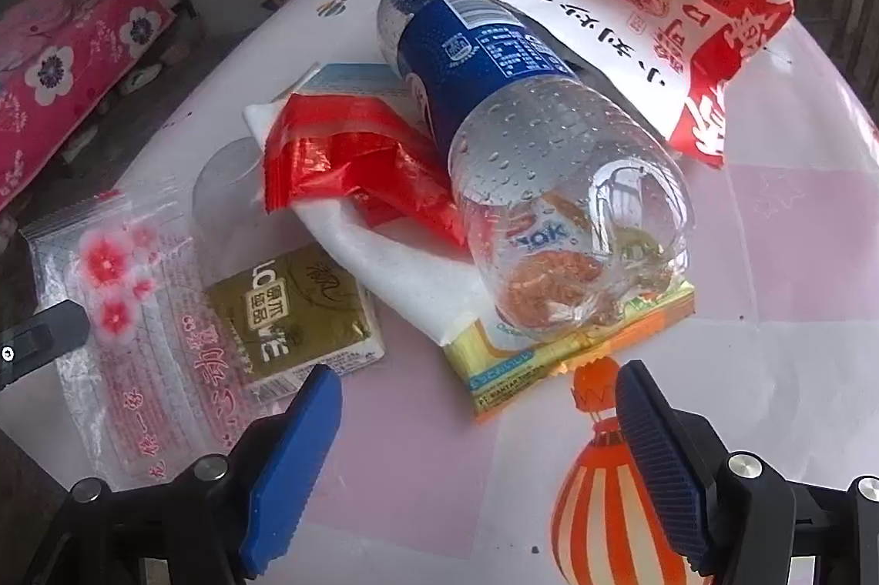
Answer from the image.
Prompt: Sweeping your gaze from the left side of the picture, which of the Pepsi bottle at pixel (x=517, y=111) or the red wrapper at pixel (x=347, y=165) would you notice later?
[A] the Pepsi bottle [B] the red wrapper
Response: A

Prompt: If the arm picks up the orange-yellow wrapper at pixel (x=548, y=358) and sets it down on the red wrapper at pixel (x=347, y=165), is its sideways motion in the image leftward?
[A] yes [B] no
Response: A

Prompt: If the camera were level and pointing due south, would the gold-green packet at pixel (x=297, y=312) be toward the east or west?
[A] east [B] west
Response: A

